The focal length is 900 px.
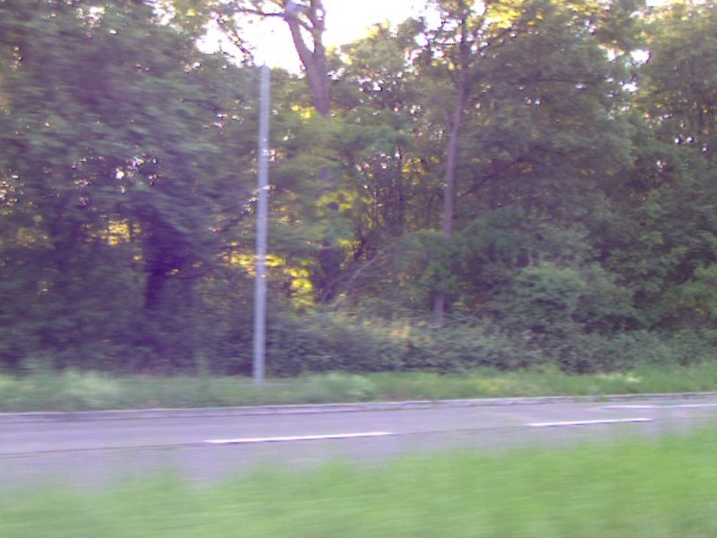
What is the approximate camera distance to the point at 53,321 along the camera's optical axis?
18.7 meters

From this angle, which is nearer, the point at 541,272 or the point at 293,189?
the point at 293,189

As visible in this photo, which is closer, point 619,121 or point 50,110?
point 50,110

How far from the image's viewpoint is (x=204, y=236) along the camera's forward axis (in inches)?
757

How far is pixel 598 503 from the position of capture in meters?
5.54

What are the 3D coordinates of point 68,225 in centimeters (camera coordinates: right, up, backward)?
(-637, 95, -1908)

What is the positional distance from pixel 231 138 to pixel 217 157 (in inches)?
51.1

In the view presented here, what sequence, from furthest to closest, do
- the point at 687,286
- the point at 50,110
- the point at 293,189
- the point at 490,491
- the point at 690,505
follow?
the point at 687,286
the point at 293,189
the point at 50,110
the point at 690,505
the point at 490,491

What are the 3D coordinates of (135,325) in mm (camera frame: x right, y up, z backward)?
(-5271, -1271, -20707)

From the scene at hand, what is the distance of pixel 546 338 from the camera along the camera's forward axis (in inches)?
1177

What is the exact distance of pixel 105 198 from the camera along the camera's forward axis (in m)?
16.7

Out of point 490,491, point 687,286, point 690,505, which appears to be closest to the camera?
point 490,491

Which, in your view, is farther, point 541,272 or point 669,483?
point 541,272

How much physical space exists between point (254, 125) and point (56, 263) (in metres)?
5.48

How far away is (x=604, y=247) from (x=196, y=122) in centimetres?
2266

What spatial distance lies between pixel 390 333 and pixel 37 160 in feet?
38.9

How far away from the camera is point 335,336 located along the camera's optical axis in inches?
968

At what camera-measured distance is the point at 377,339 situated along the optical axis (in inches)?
1011

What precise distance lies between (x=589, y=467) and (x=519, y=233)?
2745 cm

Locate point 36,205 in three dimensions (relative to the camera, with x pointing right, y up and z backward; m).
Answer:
(-6.39, 1.25, -17.16)

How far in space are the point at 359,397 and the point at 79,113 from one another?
7.77 meters

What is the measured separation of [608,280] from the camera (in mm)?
32963

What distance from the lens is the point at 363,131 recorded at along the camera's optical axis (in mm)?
33503
